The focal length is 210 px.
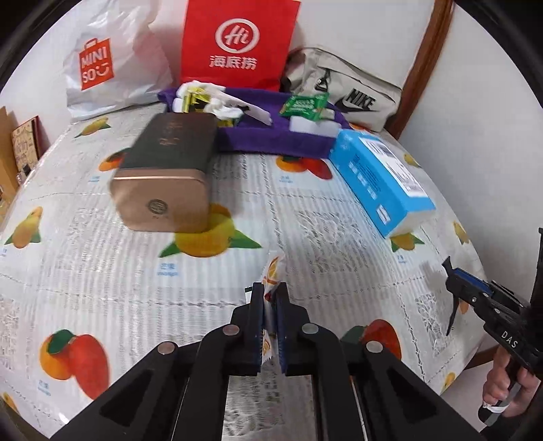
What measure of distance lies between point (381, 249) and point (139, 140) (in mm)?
276

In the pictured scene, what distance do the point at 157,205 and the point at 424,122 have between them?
81.9cm

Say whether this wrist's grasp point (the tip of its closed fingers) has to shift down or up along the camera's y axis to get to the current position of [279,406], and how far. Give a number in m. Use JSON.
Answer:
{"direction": "down", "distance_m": 0.084}

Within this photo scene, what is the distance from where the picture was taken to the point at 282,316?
88 mm

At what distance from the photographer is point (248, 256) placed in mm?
176

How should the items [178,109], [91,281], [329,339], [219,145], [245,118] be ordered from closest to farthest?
[329,339] → [91,281] → [219,145] → [178,109] → [245,118]

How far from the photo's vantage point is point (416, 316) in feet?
0.563

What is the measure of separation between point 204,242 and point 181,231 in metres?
0.023

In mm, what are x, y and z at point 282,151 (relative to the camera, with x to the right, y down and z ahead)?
(19, -114, 267)

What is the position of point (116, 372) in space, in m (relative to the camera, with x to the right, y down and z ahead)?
(-0.107, 0.097, 0.094)

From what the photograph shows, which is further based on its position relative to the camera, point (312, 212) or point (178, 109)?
point (178, 109)

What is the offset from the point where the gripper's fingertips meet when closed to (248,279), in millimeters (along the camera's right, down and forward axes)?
(-16, 0, 33)

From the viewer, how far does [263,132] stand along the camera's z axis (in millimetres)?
241

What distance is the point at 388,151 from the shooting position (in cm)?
26.0

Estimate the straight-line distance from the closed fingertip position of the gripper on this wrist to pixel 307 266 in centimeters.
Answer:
6.4

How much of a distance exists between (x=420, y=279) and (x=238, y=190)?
0.243 m

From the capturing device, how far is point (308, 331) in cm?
7.5

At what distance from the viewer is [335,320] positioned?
15.7 cm

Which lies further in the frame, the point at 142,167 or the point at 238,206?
the point at 238,206

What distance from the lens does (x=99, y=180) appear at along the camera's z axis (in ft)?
0.608

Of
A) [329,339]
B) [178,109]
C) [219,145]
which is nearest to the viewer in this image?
[329,339]

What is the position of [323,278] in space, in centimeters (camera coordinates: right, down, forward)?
(4.9, 3.8, 17.8)

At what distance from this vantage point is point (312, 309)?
15.9 cm

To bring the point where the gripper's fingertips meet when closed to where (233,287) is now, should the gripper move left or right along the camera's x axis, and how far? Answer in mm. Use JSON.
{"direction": "left", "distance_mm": 27}

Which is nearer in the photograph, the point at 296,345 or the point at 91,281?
the point at 296,345

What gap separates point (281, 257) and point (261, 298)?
29mm

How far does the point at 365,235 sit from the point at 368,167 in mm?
86
